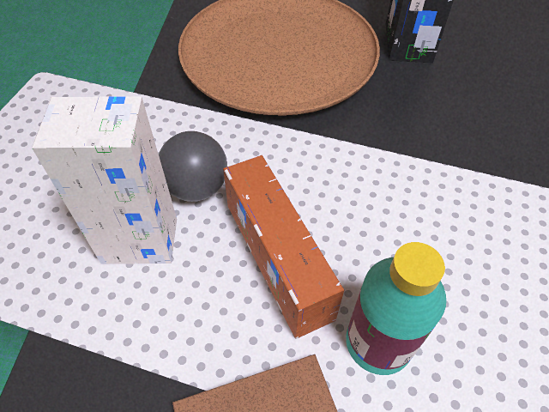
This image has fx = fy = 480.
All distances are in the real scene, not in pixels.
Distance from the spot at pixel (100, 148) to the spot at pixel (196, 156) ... 0.123 m
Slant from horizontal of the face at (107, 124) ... 0 deg
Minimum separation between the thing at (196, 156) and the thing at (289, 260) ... 0.007 m
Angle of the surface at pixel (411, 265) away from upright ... 90 deg
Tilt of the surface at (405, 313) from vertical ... 29 deg
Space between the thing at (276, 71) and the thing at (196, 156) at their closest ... 0.072 m
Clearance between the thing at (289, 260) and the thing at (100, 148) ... 0.050 m
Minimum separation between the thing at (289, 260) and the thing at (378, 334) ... 0.011 m
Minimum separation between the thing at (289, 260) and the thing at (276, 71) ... 0.097 m
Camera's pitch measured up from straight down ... 36 deg
